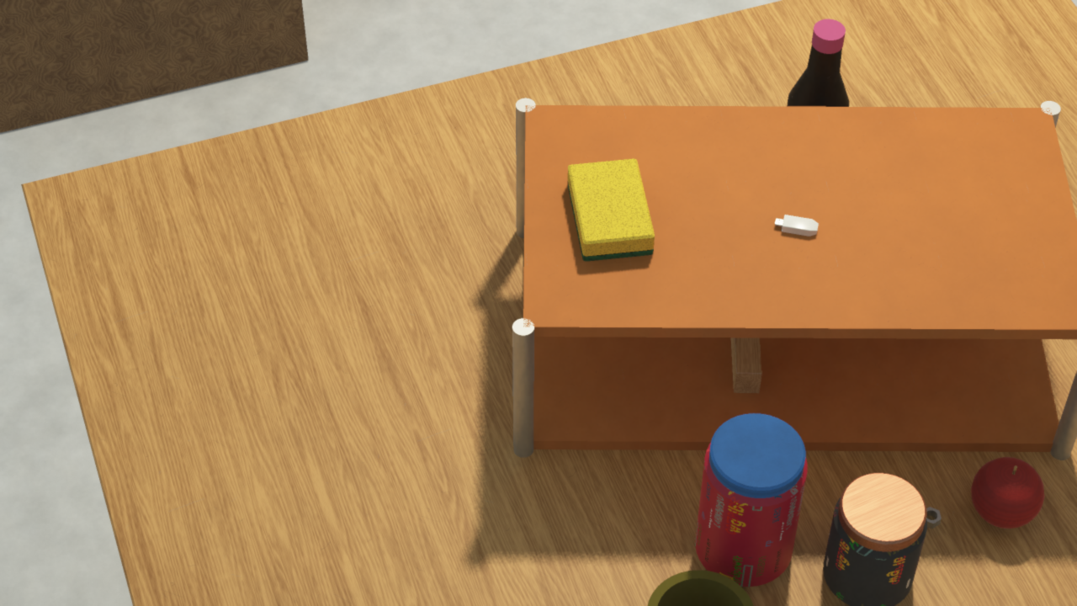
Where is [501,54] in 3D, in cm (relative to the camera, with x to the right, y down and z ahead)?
(-6.0, -39.7, 321.0)

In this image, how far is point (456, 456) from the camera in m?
1.857

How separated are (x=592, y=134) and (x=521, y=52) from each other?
1.358 meters

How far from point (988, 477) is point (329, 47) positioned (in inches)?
67.35

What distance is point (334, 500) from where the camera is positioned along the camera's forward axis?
1.824 meters

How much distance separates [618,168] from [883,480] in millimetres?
366

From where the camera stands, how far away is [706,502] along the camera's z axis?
67.28 inches

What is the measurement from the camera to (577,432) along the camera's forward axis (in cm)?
185.9

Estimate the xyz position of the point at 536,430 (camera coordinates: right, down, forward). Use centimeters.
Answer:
(-0.2, 11.8, 186.0)

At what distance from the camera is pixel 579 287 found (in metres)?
1.756

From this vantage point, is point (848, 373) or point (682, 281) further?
point (848, 373)

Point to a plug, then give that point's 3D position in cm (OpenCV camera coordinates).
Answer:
(798,225), at (23.2, -6.9, 179.3)

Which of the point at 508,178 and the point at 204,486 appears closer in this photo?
the point at 204,486

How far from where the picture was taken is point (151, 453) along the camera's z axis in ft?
6.094

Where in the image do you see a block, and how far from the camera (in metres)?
(746, 364), 1.872 metres

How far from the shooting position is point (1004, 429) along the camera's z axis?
1863 mm

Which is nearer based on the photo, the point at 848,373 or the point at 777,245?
the point at 777,245

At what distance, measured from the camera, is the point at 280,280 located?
1995 millimetres

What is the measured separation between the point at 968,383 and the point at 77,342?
0.853 metres
